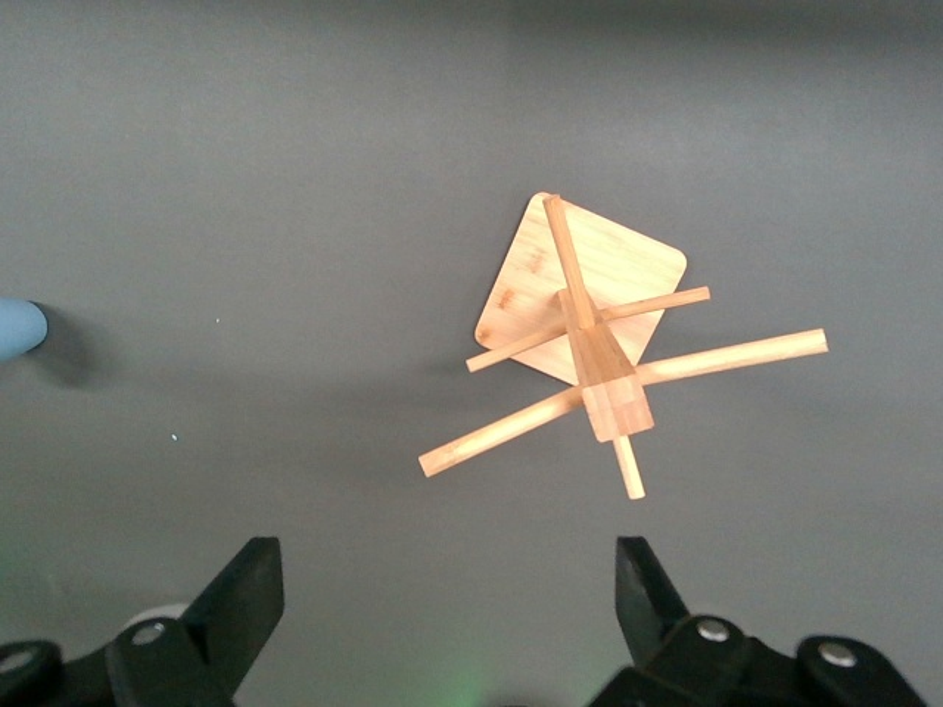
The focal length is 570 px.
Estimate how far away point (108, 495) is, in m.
0.67
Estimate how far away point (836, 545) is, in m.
0.59
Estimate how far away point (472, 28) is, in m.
0.53
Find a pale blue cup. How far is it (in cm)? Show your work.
Location: (24, 327)
Opposite edges: (23, 301), (23, 352)
Apparent span = 352 - 301 = 51 px
True span ≈ 5.6 cm
Depth = focal length × true span / apparent span = 570 × 5.6 / 51 = 62.6 cm
